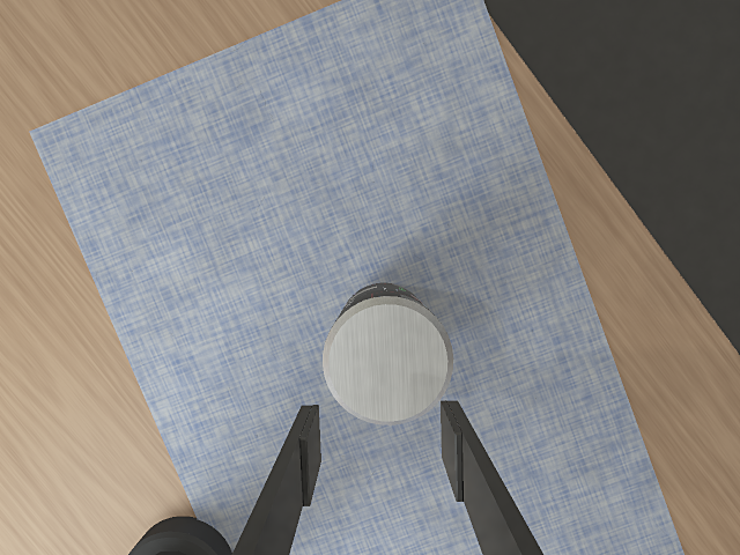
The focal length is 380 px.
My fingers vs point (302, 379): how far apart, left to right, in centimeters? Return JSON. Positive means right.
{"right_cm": -6.3}
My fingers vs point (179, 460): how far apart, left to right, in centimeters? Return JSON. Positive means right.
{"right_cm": -17.1}
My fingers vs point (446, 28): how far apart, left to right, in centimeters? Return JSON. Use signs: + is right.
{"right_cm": 5.6}
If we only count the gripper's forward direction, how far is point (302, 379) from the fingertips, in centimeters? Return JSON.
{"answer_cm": 18.5}
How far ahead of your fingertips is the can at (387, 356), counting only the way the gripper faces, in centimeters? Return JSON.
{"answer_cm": 7.5}
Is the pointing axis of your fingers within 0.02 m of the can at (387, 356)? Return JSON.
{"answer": true}
